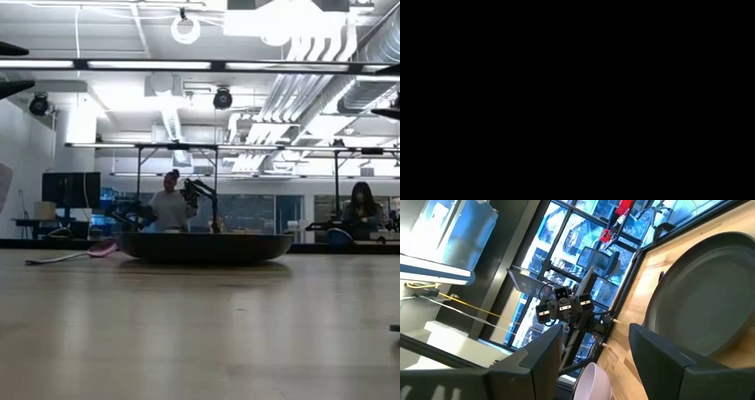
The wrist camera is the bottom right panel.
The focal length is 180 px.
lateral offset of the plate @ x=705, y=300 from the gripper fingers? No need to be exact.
Right by 21 cm

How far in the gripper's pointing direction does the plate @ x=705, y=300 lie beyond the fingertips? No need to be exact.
21 cm

